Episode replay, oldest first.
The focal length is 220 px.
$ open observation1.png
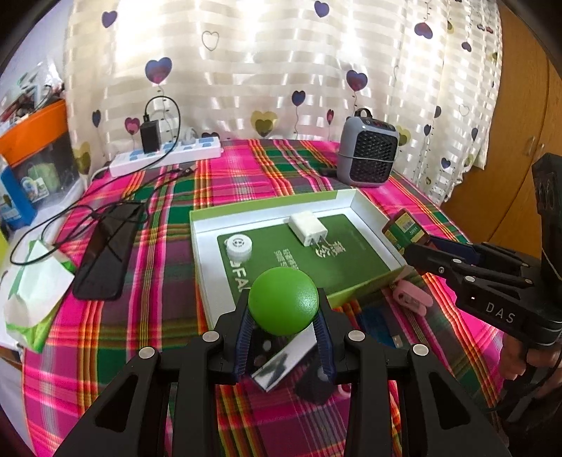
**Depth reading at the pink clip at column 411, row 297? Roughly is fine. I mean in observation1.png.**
The estimated depth of the pink clip at column 411, row 297 from the camera is 0.19 m.

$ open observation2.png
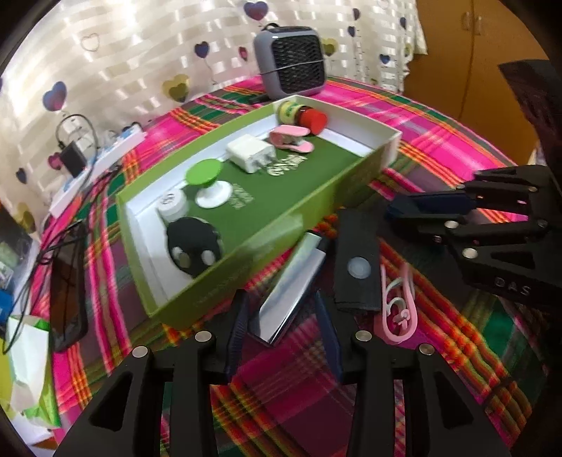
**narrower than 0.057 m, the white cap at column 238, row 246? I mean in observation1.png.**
Yes

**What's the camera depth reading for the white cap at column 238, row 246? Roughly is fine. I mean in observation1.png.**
Looking through the camera, the white cap at column 238, row 246 is about 0.22 m away.

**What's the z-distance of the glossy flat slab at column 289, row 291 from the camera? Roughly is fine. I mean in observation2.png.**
The scene depth at the glossy flat slab at column 289, row 291 is 0.12 m.

